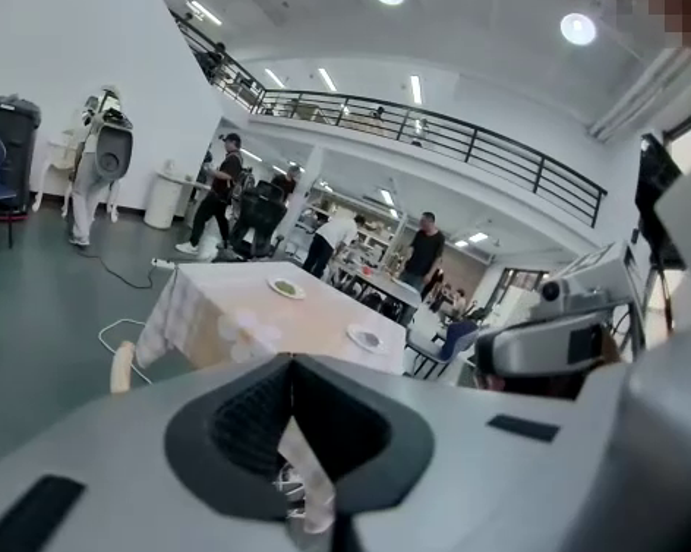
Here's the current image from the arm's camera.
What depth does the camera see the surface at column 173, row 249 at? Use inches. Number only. 78.8
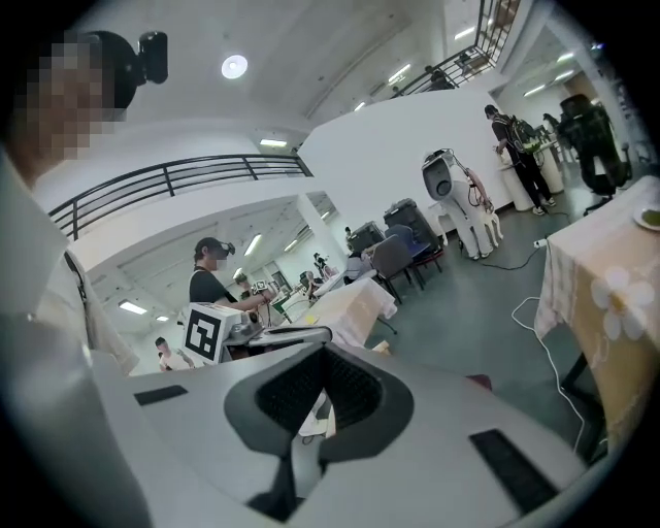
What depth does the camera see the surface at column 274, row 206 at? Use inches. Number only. 132.6
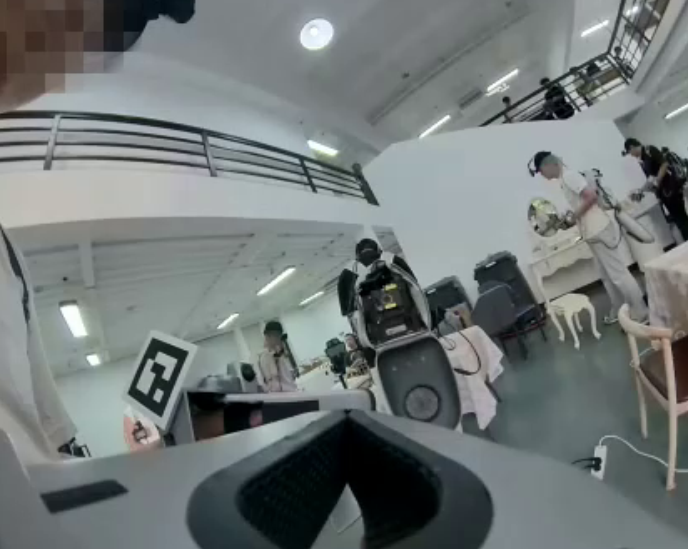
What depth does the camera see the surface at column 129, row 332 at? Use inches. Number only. 138.6
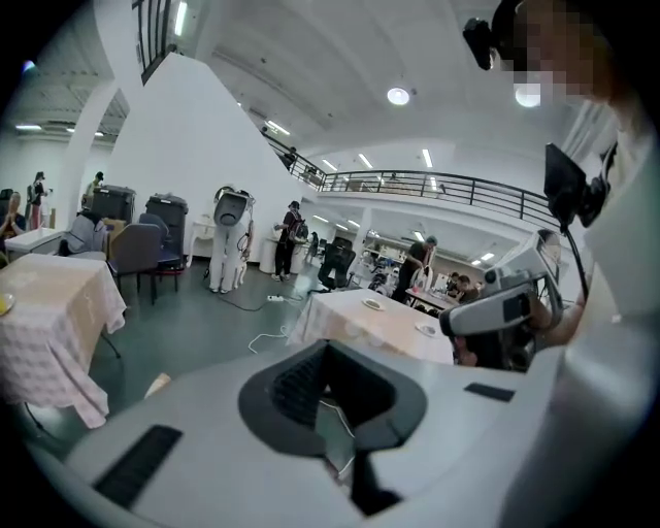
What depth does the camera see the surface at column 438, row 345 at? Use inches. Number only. 21.5
